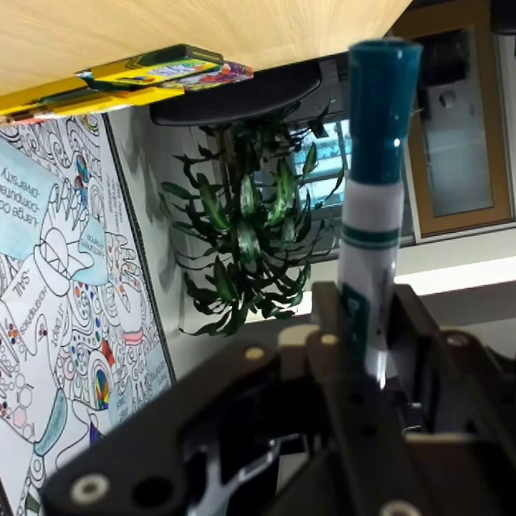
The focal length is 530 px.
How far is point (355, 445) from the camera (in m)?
0.085
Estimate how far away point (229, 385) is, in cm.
10.8
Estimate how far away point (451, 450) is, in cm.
9.3
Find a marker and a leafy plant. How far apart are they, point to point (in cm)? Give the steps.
Marker: at (383, 58), depth ~ 12.2 cm
Leafy plant: at (246, 216), depth ~ 231.7 cm
Difference in the image plane ~ 17.9 cm
Depth difference = 231.7 - 12.2 = 219.5 cm
Distance = sqrt(difference in the image plane**2 + depth difference**2) = sqrt(17.9**2 + 219.5**2) = 220.2 cm
